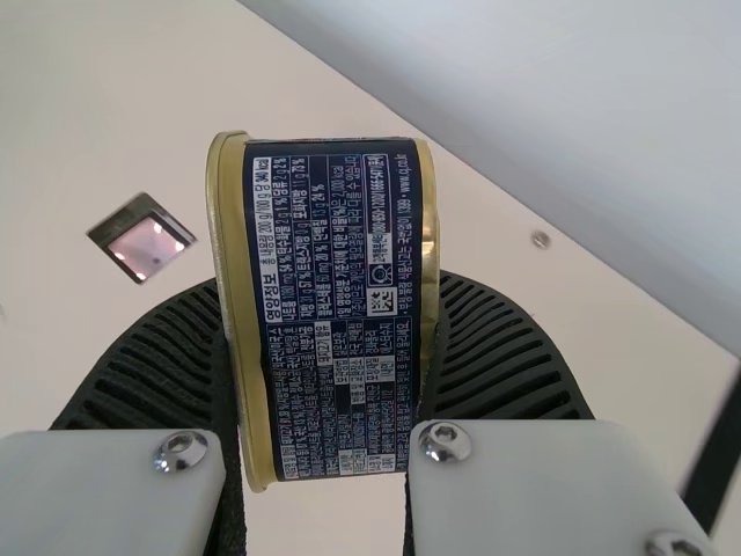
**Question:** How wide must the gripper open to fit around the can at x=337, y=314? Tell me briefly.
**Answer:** 4.6 cm, roughly.

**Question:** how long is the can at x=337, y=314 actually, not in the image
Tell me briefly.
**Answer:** Roughly 7.7 cm.

